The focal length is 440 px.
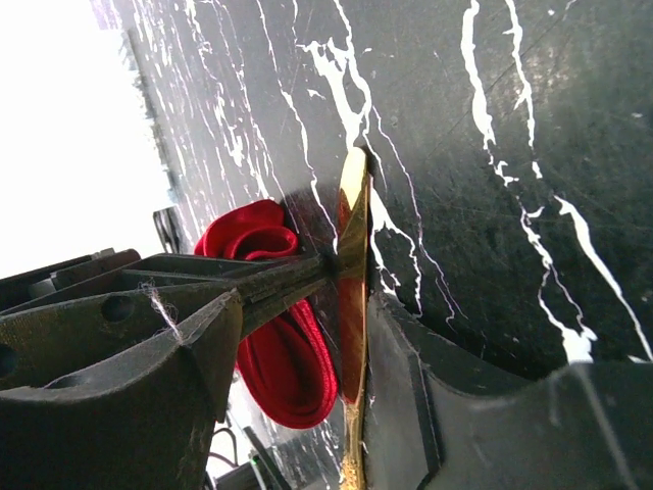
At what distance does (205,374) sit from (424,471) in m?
0.055

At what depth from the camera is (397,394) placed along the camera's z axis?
96 millimetres

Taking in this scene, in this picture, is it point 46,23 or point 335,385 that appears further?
point 46,23

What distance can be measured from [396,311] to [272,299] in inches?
2.32

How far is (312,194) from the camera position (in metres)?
0.176

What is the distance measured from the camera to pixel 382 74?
114 millimetres

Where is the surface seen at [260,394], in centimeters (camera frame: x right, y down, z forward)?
(-3.1, 7.1, 20.8)

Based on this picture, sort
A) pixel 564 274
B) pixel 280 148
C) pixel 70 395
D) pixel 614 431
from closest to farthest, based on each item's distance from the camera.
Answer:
pixel 614 431 → pixel 70 395 → pixel 564 274 → pixel 280 148

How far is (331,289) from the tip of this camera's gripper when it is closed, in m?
0.041

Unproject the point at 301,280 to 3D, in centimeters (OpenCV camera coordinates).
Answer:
(-1.0, 1.4, 17.3)

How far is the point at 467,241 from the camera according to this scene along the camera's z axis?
0.104m

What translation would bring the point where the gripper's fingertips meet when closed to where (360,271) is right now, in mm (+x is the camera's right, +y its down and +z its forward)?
(20, -10, 8)

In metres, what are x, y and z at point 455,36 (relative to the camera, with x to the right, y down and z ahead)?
(0.026, -0.042, 0.089)

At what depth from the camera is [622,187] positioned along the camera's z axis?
0.069 metres

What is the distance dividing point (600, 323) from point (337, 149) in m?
0.094

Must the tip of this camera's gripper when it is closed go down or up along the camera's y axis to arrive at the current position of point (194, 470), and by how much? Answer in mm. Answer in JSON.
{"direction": "down", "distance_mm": 30}

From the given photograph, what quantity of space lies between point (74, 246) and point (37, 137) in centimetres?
18.3

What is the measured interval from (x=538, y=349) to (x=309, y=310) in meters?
0.133

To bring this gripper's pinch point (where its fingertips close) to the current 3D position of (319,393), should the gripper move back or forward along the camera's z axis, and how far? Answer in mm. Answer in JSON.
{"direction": "forward", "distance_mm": 72}

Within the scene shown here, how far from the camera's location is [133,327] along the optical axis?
0.136m

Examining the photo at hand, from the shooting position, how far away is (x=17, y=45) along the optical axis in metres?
0.696

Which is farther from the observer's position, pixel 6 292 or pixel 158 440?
pixel 6 292

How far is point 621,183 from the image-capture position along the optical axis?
0.227 feet

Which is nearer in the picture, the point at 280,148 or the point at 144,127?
the point at 280,148

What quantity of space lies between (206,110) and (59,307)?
19.1cm

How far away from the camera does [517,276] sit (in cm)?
9.4

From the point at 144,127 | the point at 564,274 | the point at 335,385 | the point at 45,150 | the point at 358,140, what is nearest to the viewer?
the point at 564,274
